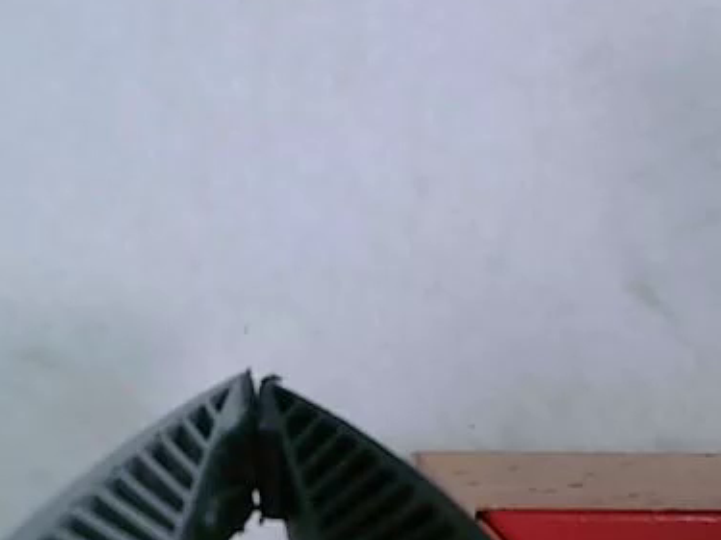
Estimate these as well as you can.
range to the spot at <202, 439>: 4.4 inches
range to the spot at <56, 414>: 6.0 inches
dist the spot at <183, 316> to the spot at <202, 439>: 2.1 inches
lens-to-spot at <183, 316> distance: 6.3 inches
